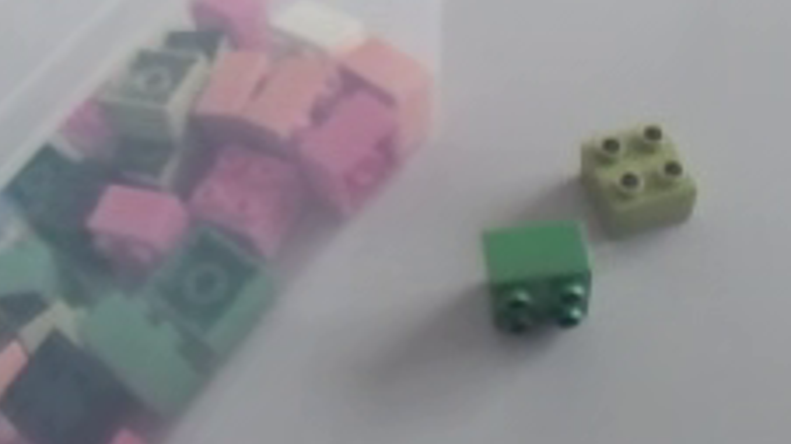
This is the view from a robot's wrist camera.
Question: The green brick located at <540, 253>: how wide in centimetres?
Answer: 3.1

